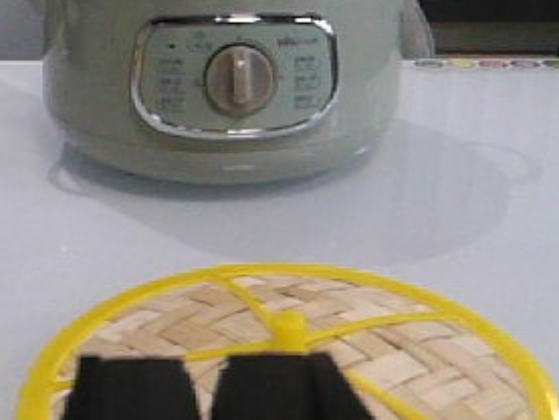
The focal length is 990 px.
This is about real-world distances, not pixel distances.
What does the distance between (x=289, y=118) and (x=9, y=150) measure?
0.219m

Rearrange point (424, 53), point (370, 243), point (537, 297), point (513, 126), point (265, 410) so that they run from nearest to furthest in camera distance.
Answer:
point (265, 410) → point (537, 297) → point (370, 243) → point (513, 126) → point (424, 53)

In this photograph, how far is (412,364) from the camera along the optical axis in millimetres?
408

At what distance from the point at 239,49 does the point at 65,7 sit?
11.8cm

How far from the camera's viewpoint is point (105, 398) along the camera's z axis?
10.8 centimetres

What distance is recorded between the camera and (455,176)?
2.187 ft

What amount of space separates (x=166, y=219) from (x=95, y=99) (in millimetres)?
85

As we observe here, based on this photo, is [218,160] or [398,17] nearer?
[218,160]

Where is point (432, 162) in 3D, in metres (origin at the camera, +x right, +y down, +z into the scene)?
(0.104, -0.033, 0.690)

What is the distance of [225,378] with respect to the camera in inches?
4.56

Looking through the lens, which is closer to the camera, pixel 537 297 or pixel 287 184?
pixel 537 297

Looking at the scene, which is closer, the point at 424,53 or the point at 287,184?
the point at 287,184

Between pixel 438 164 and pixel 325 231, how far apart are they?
0.134 metres

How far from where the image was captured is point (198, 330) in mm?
422

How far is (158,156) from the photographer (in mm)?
594

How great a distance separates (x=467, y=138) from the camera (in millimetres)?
732

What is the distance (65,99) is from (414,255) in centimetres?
23.7

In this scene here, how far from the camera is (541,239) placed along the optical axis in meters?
0.591

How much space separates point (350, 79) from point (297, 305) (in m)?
0.207

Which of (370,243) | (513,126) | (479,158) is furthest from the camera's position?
(513,126)

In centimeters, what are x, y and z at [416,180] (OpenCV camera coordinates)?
(8.9, -1.9, 66.1)

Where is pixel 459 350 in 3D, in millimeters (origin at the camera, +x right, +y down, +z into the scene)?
(75, 58, 429)

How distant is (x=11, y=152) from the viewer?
2.226 ft
